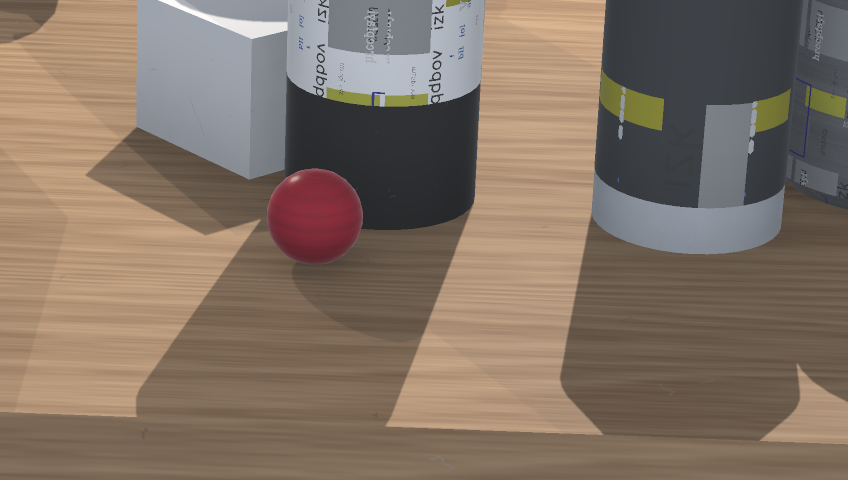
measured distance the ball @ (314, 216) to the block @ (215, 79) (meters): 0.097
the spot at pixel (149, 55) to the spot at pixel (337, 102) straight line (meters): 0.097
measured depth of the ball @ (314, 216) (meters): 0.799
